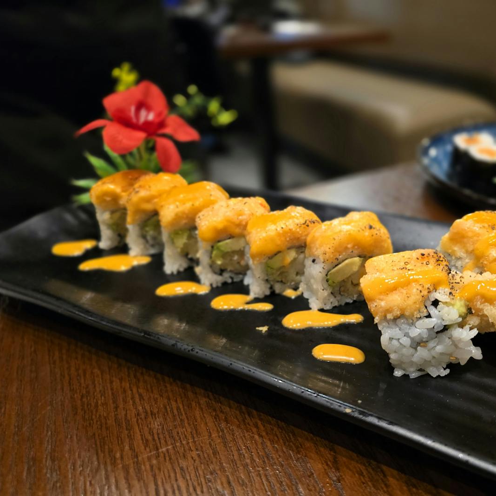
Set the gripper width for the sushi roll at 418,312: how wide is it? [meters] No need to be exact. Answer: 0.03 m
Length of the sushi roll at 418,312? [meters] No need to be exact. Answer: 0.06 m
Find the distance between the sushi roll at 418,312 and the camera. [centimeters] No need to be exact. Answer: 30 cm
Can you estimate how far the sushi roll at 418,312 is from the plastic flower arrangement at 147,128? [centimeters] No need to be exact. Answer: 21 cm
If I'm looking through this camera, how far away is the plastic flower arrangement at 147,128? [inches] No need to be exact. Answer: 16 in
